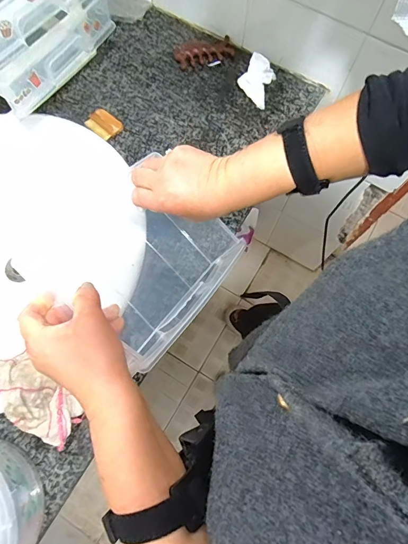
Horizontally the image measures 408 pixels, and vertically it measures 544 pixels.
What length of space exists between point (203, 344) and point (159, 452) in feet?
3.336

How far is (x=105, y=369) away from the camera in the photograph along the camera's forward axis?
28.8cm

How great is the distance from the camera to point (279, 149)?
35.6cm

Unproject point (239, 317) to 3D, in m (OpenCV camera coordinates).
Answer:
(0.123, 0.155, 1.268)

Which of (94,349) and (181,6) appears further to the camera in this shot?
(181,6)

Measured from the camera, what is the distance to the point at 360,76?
0.619m

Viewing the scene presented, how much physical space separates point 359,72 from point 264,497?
25.74 inches

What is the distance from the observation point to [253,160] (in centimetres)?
36.9

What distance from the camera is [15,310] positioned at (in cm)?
58.5

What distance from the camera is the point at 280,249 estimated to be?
54.44 inches

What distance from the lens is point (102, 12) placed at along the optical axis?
59.7 cm

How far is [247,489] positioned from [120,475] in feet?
0.343

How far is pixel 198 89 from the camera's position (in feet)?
2.203

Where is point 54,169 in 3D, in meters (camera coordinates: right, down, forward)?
(-0.263, -0.180, 0.651)

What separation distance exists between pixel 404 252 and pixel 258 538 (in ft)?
0.607

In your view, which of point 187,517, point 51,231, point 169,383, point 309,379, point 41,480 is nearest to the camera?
point 309,379

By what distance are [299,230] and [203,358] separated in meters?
0.546

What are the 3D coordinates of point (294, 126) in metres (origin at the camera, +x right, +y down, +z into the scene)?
(0.086, -0.137, 0.348)

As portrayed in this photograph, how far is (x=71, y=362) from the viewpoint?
0.288 metres

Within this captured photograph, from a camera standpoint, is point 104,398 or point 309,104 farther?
point 309,104

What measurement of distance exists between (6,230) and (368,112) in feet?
1.896

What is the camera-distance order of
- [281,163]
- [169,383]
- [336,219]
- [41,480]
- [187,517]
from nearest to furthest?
1. [187,517]
2. [281,163]
3. [41,480]
4. [336,219]
5. [169,383]

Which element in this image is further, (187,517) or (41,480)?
(41,480)
